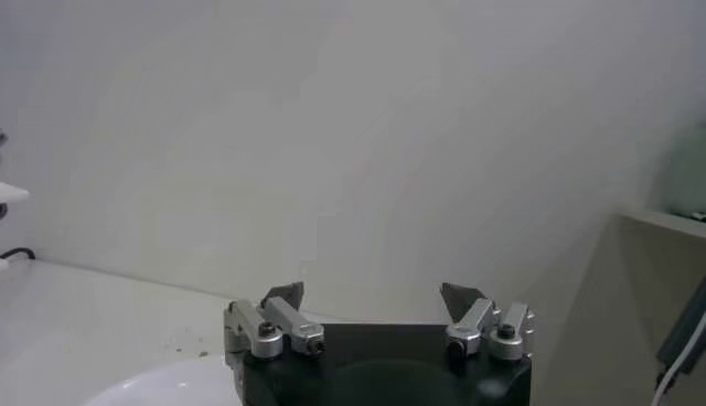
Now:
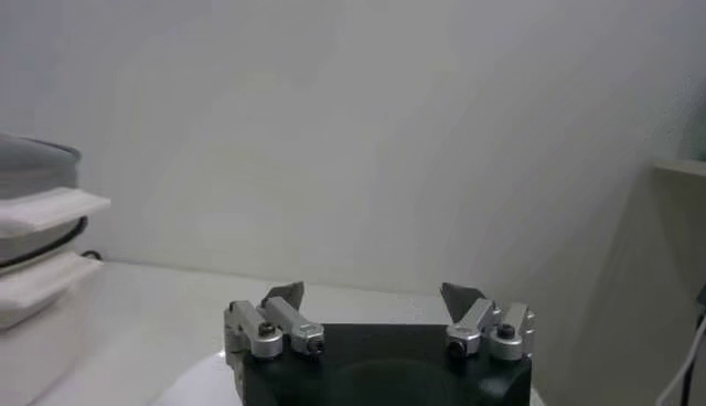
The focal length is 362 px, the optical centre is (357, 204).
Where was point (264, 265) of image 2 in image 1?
[215, 279]
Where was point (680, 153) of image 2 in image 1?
[648, 204]
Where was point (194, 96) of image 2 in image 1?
[159, 92]
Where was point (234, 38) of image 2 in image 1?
[209, 37]
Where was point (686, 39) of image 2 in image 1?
[658, 93]
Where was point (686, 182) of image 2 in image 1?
[653, 233]
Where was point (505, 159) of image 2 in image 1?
[477, 192]
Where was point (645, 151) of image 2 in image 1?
[616, 198]
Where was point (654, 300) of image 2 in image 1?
[616, 351]
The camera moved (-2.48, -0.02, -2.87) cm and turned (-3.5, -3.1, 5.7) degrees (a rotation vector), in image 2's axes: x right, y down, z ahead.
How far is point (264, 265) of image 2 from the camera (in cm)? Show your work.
Same point in image 1: (215, 279)
Lens distortion: small
With the camera's turn undone = (215, 279) rotated by (3.5, 3.1, -5.7) degrees = (245, 267)
Disparity in x = 245 - 264 = -19 px
Pixels from centre = 245 - 357 = -112 px
Depth = (focal length × move right - pixels from centre × move ahead) / disparity = (362 × (-2.48) - (-112) × (-2.87)) / (-19) = (-897.76 - 321.44) / (-19) = -1219.2 / (-19) = 64.2 cm
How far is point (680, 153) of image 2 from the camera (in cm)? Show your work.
Same point in image 1: (648, 204)
Lens distortion: small
With the camera's turn undone = (648, 204) rotated by (3.5, 3.1, -5.7) degrees = (680, 150)
Disparity in y = 150 - 153 = -3 px, too small to triangulate
Depth by eye ≈ 56.7 cm
